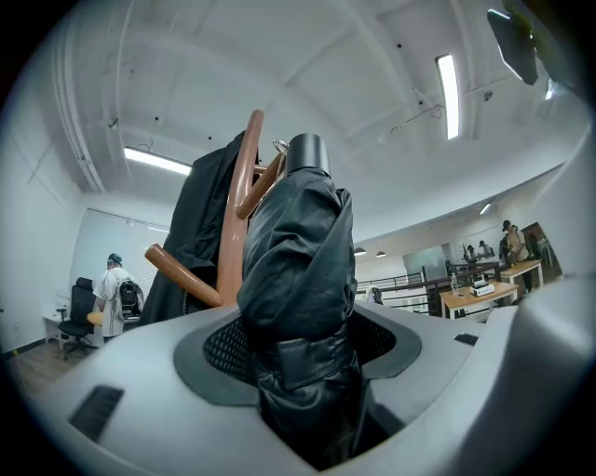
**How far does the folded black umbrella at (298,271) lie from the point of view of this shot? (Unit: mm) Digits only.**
85

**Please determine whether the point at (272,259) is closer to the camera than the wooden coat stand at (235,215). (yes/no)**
yes

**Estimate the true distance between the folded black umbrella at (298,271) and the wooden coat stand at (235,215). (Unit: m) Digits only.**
0.144

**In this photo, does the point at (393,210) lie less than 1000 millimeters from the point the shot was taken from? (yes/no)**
no

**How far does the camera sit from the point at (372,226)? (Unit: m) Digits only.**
3.210

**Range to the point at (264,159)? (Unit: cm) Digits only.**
279.0

